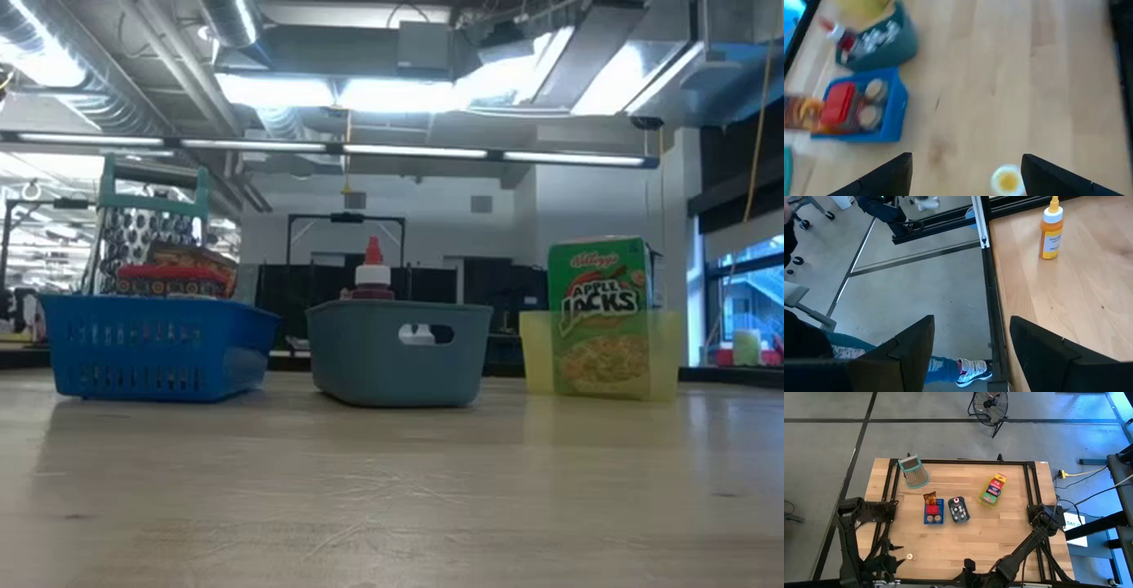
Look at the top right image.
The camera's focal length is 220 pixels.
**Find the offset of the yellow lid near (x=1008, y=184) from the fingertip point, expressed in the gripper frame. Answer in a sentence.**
Move the gripper 0.038 metres right, 0.045 metres down and 0.047 metres forward.

